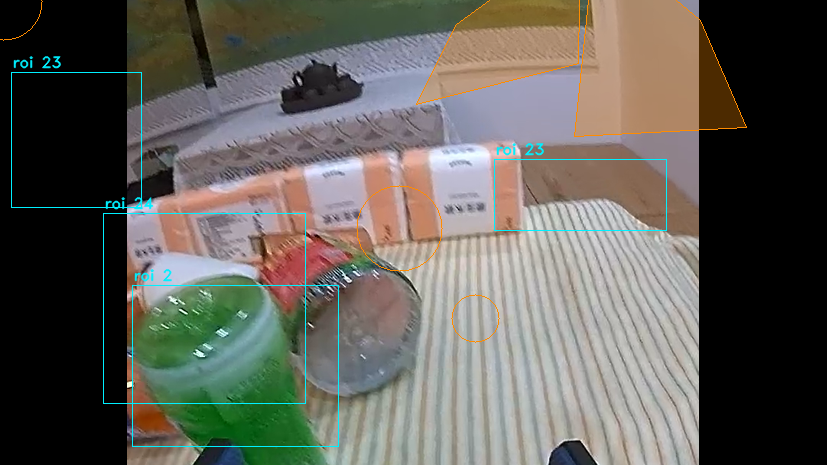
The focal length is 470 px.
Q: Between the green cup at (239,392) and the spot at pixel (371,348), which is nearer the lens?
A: The green cup at (239,392)
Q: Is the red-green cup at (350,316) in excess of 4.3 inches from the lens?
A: Yes
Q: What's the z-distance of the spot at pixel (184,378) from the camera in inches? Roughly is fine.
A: 6 inches
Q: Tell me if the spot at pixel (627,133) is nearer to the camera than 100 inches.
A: Yes
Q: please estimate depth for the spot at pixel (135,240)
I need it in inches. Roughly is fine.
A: 19 inches
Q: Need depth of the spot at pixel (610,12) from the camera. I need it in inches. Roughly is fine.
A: 63 inches
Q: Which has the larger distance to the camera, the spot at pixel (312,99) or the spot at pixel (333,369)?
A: The spot at pixel (312,99)
